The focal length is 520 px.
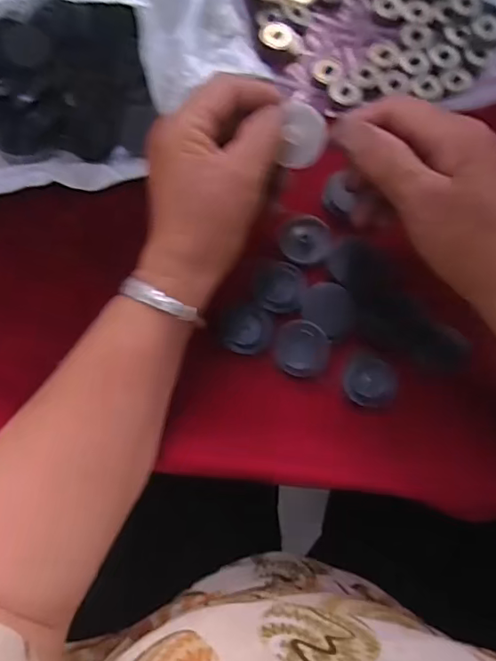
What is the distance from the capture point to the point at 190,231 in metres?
0.264

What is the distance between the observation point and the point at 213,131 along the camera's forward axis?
26.9cm

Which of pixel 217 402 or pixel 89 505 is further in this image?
pixel 217 402

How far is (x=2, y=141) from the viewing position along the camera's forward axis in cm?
36.0

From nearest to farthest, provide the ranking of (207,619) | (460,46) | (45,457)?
(45,457) → (207,619) → (460,46)

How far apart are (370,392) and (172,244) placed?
0.147 metres

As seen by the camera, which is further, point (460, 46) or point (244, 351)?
point (460, 46)

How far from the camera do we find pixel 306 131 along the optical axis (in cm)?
28.5

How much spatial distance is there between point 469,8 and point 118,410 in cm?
38.6

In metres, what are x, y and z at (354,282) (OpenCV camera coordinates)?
(0.067, -0.030, 0.326)

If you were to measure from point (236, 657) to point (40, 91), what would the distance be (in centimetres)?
35.5

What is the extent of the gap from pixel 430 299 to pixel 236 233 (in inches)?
5.34

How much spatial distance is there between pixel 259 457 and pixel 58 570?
132 millimetres

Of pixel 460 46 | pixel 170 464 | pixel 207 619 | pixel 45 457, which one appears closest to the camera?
pixel 45 457

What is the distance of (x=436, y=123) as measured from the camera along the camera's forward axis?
25.6cm

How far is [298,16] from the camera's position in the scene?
0.390m

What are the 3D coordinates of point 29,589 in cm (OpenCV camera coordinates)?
(-10.1, 12.0, 24.1)

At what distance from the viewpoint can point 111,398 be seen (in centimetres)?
25.5

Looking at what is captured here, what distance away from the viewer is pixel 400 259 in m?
0.318

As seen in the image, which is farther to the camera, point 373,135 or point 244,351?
point 244,351

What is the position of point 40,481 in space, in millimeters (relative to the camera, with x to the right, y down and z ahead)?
(-97, 71, 243)

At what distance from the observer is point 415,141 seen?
0.261 m

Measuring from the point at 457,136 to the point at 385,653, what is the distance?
0.256 m
